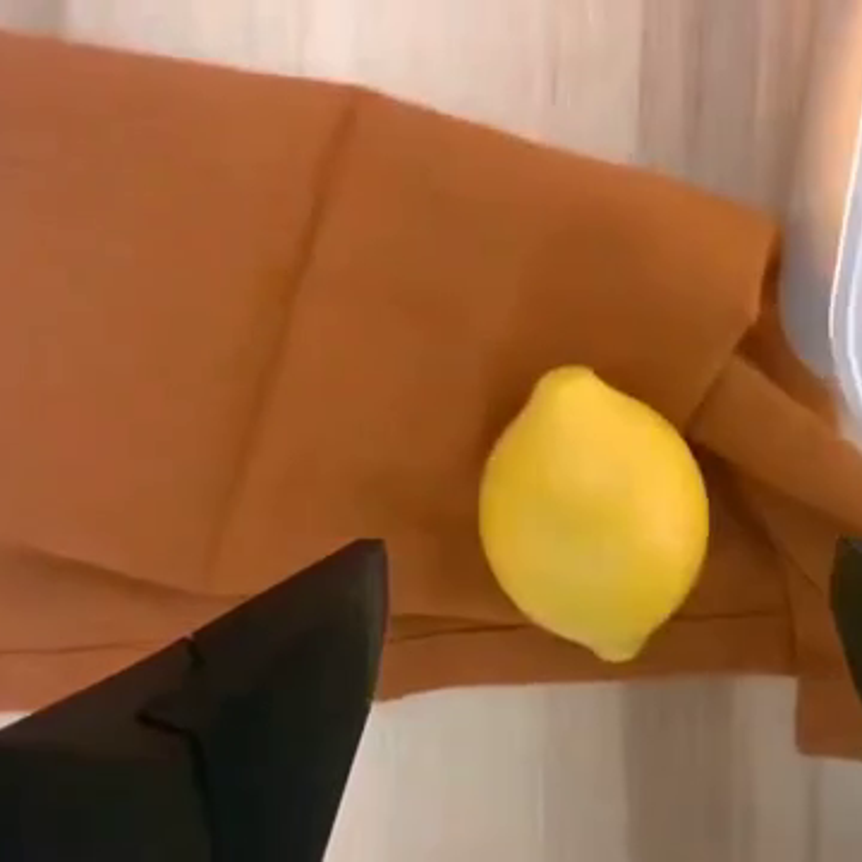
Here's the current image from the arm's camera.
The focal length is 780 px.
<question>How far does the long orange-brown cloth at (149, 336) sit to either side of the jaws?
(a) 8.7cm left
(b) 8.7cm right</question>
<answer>a</answer>
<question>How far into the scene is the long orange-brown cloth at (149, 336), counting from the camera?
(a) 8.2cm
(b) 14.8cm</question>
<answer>b</answer>
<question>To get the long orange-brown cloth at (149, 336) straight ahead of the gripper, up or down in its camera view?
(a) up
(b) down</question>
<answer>a</answer>
